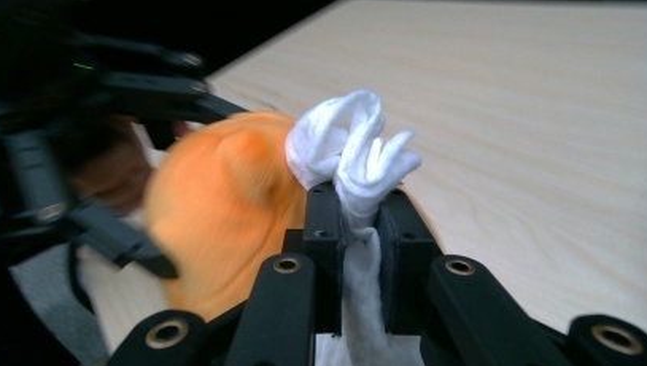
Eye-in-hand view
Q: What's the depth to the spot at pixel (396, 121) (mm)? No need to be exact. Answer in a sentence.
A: From where the picture was taken, the spot at pixel (396, 121) is about 343 millimeters away.
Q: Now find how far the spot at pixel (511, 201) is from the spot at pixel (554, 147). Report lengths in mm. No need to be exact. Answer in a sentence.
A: A straight line from the spot at pixel (554, 147) to the spot at pixel (511, 201) would be 67 millimeters long.
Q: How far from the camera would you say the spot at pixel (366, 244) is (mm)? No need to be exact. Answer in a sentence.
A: The camera is separated from the spot at pixel (366, 244) by 91 millimeters.
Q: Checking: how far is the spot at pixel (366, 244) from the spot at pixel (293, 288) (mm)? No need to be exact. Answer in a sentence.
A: Taking depth into account, the spot at pixel (366, 244) and the spot at pixel (293, 288) are 35 millimeters apart.
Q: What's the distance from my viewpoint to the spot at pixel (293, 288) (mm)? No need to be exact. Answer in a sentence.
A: Along the camera's viewing axis, the spot at pixel (293, 288) is 60 millimeters out.
